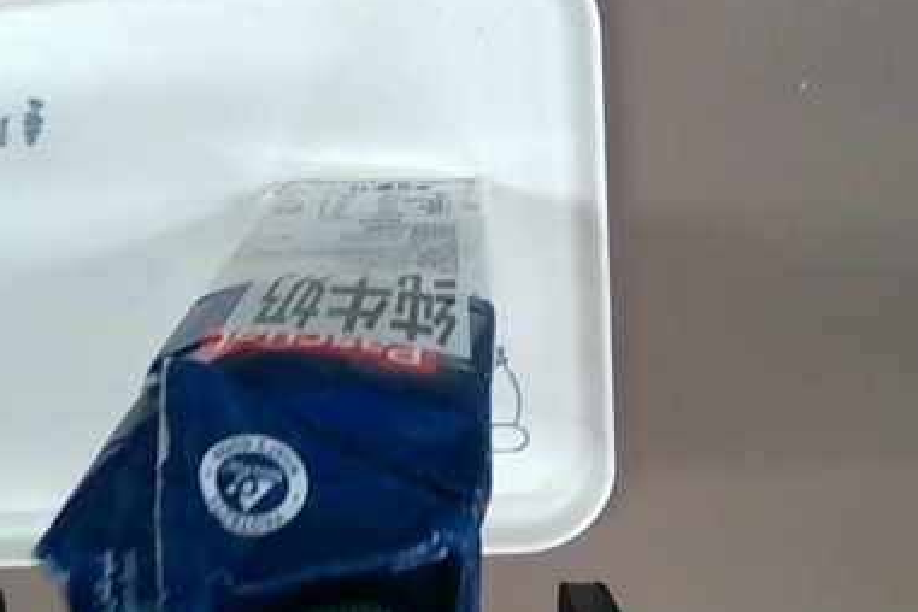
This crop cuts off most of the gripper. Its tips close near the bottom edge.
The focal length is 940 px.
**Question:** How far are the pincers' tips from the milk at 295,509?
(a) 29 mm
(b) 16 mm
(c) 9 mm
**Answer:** a

